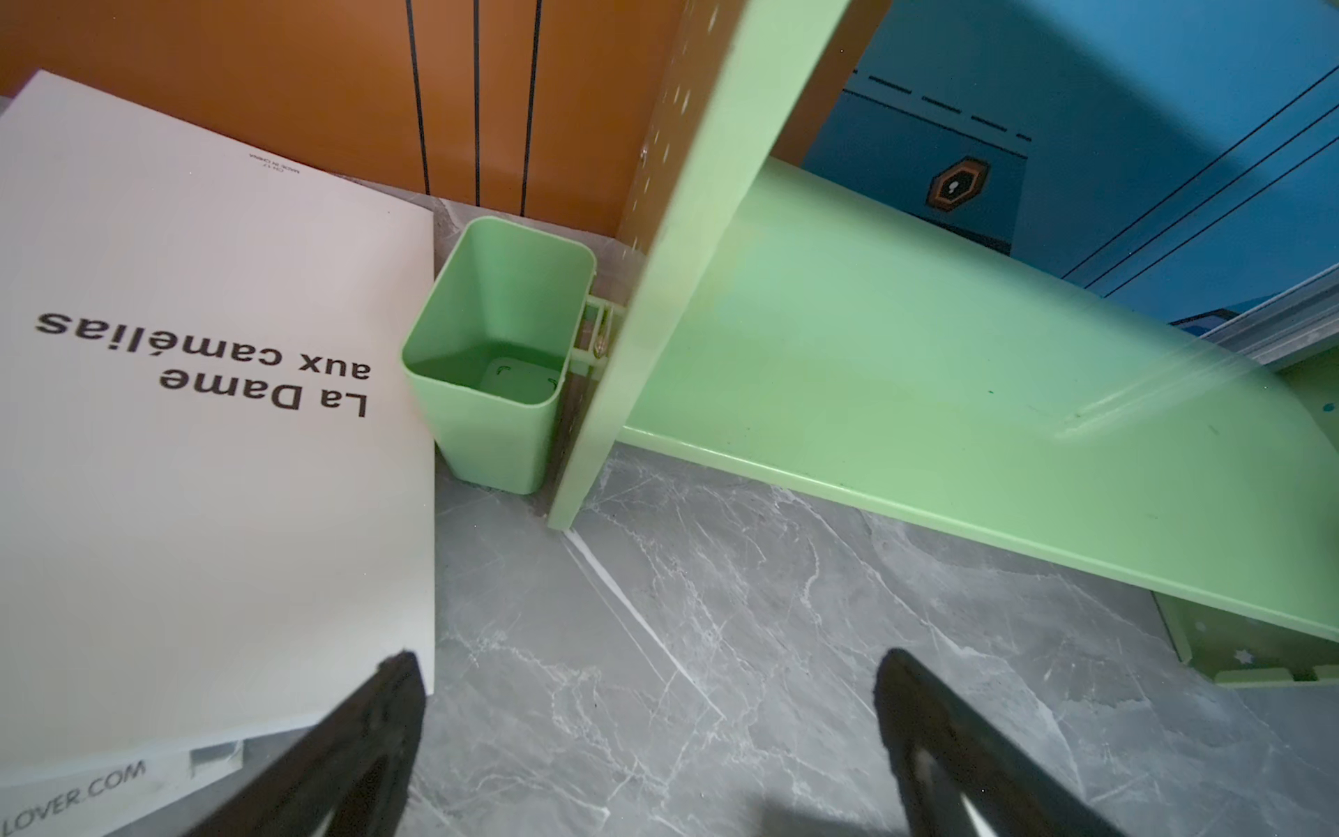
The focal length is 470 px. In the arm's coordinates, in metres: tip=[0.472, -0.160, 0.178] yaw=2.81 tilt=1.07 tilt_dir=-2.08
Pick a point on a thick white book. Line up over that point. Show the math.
Thick white book: pixel (216, 443)
Where the gripper would land: (542, 716)
Gap right in the picture ≈ -0.142 m
Gap up in the picture ≈ 0.082 m
Picture right, in the arm's axes = (cos(yaw), sin(yaw)) = (cos(2.81), sin(2.81)) = (-0.946, 0.326)
Picture up, in the arm's axes = (-sin(yaw), cos(yaw)) = (-0.326, -0.946)
Move = gap right × picture right + gap up × picture up = -0.142 × (-0.946, 0.326) + 0.082 × (-0.326, -0.946) = (0.108, -0.124) m
New position = tip + move = (0.472, -0.160) + (0.108, -0.124) = (0.580, -0.284) m
Length of the move = √(0.108² + (-0.124)²) = 0.164 m
Lined up to begin with (within 0.02 m)? 0.164 ≥ 0.02, so no
